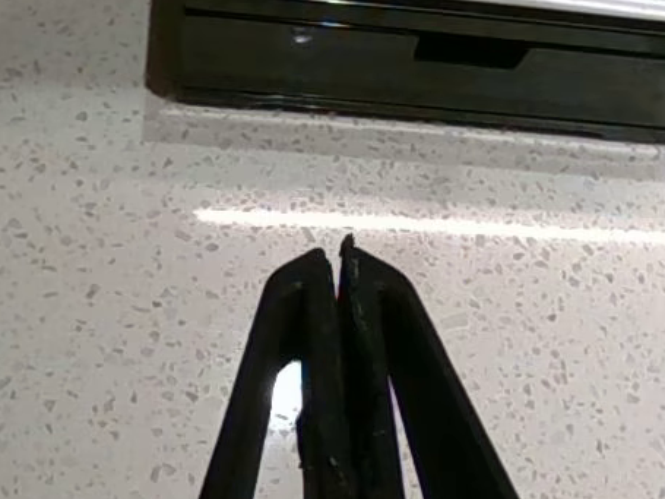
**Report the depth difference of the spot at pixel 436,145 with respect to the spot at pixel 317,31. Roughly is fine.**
5 centimetres

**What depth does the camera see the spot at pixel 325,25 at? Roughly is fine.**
35 centimetres

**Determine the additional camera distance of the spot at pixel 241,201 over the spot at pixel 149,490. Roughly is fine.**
6 centimetres

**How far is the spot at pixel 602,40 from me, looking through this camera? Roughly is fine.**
36 centimetres

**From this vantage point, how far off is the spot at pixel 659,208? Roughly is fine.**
41 centimetres

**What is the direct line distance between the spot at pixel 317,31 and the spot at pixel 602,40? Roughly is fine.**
11 centimetres

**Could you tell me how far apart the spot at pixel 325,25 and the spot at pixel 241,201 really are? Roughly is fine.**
7 centimetres

